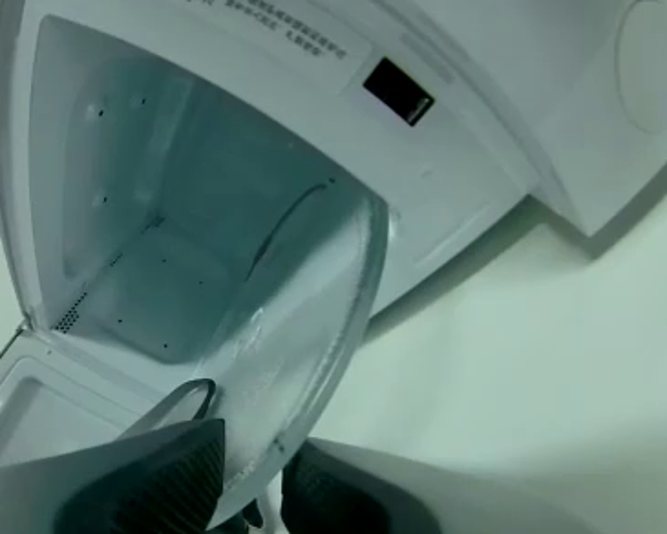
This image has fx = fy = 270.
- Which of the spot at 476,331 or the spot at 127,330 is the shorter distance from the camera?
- The spot at 476,331.
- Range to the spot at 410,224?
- 0.111 metres.
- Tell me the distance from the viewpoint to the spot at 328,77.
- 0.078 metres.
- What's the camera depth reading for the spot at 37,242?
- 0.121 metres.
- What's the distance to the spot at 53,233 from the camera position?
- 0.137 metres.
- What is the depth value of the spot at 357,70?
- 0.076 metres.
